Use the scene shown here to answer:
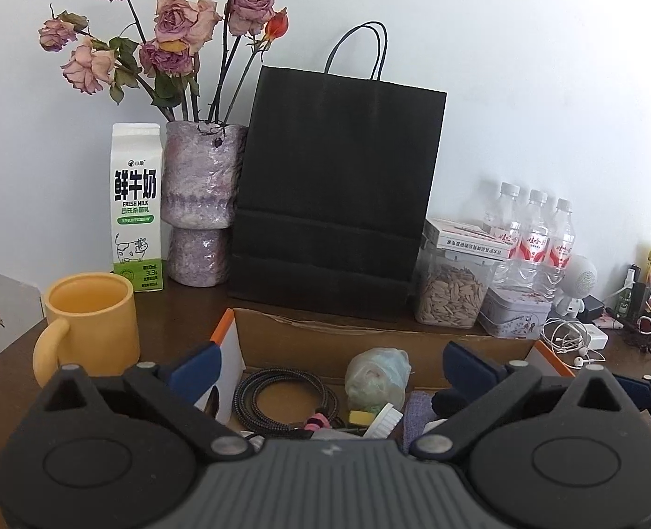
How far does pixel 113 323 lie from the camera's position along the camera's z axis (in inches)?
10.30

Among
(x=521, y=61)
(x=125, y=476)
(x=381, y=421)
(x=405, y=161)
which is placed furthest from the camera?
(x=521, y=61)

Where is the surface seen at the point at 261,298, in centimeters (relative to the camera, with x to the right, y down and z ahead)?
(-9.2, 4.8, 49.2)

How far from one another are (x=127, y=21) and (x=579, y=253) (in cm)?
98.4

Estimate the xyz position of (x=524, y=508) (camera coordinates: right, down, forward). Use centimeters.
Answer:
(3.1, 3.8, 3.8)

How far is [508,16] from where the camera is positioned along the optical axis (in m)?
0.433

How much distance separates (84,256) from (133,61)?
0.418 m

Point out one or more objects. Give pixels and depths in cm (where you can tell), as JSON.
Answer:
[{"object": "yellow mug", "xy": [92, 320], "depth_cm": 24.4}, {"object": "braided cable", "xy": [284, 394]}]

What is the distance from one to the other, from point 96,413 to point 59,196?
73.6 cm

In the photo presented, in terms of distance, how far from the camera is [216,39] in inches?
18.26

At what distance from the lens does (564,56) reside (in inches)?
17.55

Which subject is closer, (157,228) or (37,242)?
(157,228)

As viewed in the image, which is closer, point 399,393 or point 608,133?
point 399,393

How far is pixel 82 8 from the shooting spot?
43.7cm

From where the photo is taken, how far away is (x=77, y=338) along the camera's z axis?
0.239 metres

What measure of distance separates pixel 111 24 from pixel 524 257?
87.2cm

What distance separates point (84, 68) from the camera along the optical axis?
0.288 m

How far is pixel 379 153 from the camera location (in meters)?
0.427
